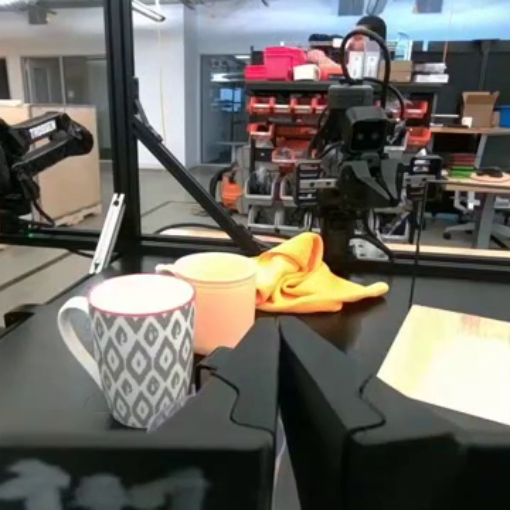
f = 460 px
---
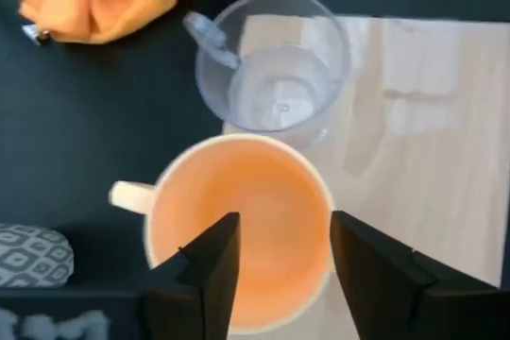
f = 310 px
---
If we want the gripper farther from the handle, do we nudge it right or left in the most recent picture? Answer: right
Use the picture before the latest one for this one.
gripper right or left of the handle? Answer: right
